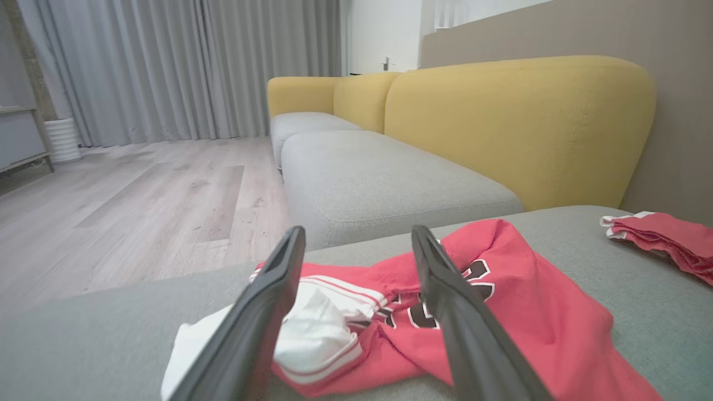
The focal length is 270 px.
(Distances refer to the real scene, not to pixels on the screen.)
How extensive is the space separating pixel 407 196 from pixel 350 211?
0.146 meters

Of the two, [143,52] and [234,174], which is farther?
[143,52]

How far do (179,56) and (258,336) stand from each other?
3.658 meters

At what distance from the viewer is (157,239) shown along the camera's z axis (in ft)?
3.670

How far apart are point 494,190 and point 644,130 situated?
419mm

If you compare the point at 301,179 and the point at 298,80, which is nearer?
the point at 301,179

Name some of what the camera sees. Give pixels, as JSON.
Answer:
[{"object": "garment", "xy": [501, 312]}]

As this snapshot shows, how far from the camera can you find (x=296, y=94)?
2497 millimetres

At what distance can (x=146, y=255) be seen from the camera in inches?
39.96

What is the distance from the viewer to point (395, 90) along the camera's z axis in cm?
145.1

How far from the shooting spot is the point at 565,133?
643 millimetres

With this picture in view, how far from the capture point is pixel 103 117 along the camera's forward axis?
2728mm

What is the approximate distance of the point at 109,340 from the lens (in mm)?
250

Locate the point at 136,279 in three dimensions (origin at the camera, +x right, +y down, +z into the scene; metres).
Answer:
(-0.734, 0.222, 0.883)

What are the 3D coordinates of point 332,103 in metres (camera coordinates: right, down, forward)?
(-0.233, -1.041, 2.571)

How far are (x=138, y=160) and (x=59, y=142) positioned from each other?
0.618m

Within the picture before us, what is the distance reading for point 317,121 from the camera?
191.8cm

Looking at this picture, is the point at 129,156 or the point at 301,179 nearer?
the point at 301,179
